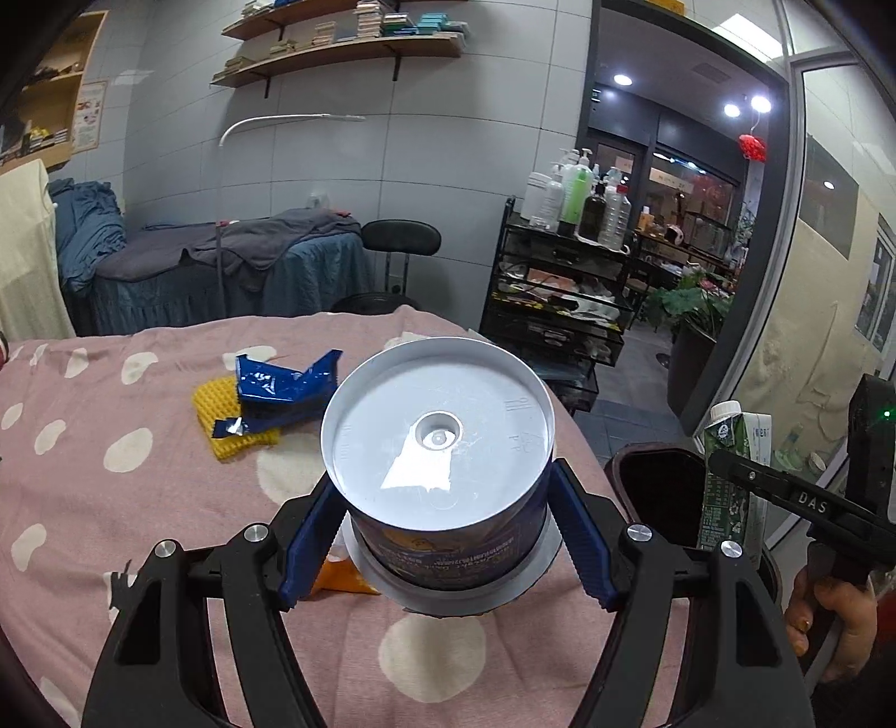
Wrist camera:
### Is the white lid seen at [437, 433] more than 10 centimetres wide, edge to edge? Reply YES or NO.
NO

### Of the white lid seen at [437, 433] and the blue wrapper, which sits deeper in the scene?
the blue wrapper

